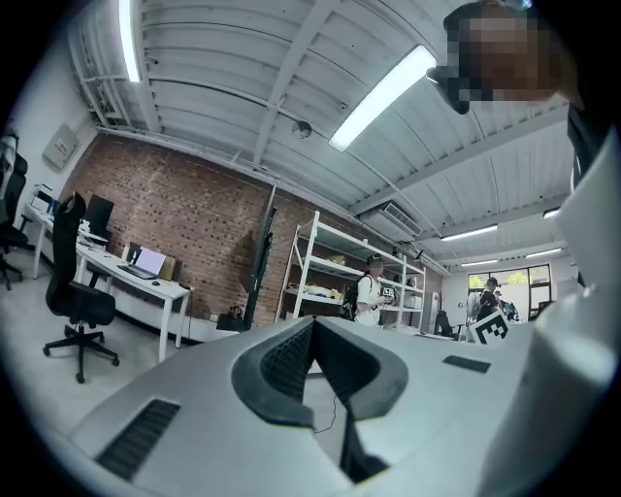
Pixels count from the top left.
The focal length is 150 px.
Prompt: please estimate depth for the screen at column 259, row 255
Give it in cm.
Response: It's about 81.9cm away.

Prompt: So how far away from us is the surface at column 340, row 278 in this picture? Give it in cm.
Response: About 248.9cm from the camera.

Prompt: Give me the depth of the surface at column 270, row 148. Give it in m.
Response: About 1.922m.

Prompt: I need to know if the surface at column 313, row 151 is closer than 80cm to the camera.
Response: no

